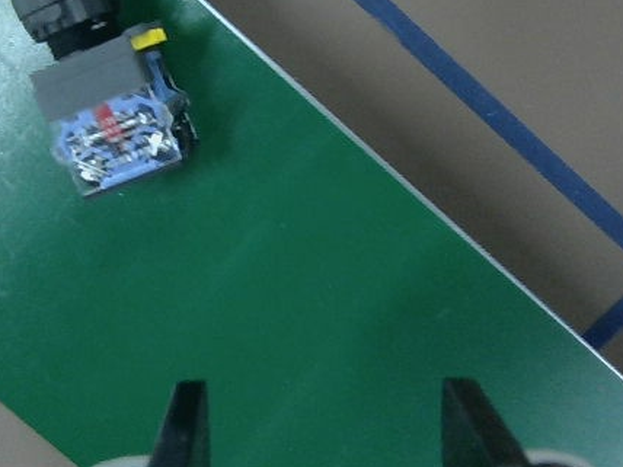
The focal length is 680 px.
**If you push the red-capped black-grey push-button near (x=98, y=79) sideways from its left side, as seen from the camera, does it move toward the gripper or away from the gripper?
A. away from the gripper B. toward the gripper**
B

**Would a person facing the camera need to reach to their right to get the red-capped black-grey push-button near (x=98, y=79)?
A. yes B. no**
A

